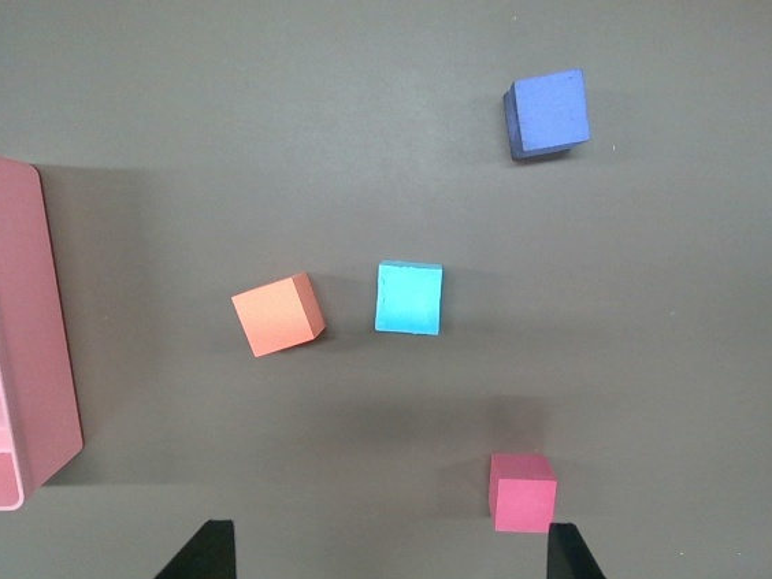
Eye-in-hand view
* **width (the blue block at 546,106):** 2.7 in
